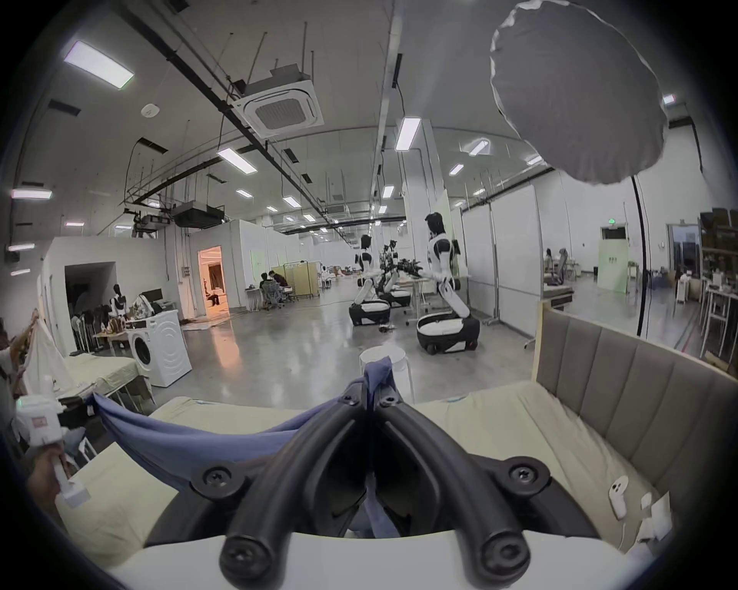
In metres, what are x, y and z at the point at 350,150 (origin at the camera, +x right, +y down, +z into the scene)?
(-0.614, -4.883, 6.336)

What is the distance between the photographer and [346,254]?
799.0cm

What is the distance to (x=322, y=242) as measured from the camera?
7.902 metres

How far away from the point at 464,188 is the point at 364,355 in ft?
31.205

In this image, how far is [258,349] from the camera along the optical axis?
3.122 meters

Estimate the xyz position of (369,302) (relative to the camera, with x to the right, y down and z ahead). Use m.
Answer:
(0.011, 0.132, 3.929)

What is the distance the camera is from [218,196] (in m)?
6.663

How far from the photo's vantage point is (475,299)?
3.680 metres

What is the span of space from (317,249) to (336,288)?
1643 millimetres

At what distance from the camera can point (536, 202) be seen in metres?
1.771

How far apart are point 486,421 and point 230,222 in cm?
798.7

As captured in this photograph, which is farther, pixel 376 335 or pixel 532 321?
pixel 376 335

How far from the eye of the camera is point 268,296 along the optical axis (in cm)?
664.3

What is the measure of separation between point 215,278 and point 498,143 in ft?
37.087

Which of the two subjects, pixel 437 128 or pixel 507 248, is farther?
pixel 437 128

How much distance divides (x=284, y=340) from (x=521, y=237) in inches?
151.87

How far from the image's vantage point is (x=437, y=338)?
2216mm

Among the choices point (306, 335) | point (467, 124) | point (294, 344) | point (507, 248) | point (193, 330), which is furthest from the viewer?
point (467, 124)

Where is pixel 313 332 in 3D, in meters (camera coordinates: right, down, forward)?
(-0.985, 0.667, 3.800)

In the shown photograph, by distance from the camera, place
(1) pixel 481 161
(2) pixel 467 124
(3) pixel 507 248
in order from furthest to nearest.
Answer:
1. (1) pixel 481 161
2. (2) pixel 467 124
3. (3) pixel 507 248

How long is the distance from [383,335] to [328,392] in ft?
5.124

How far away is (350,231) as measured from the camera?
804.7 cm

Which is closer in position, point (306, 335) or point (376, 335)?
point (376, 335)
